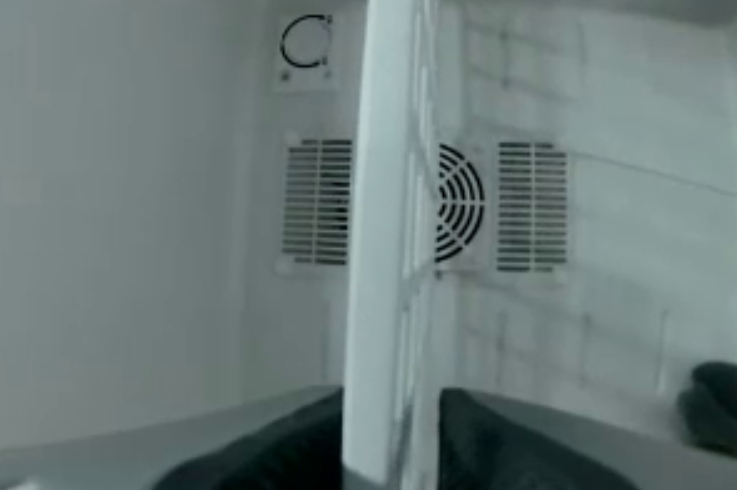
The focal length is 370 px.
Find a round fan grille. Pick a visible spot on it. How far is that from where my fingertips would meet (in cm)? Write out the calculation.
Where the fingertips would meet: at (382, 378), depth ≈ 10.7 cm
Round fan grille: at (460, 211), depth ≈ 24.5 cm
Forward = object depth − fingertip depth = 24.5 − 10.7 = 13.8 cm
Right of the fingertips ≈ 4.4 cm
Down from the fingertips ≈ -4.7 cm
Total distance = √(forward² + right² + down²) = √(13.8² + 4.4² + (-4.7)²) = 15.2 cm
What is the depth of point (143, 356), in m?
0.174
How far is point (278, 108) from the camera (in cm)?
26.7
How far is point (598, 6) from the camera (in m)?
0.248
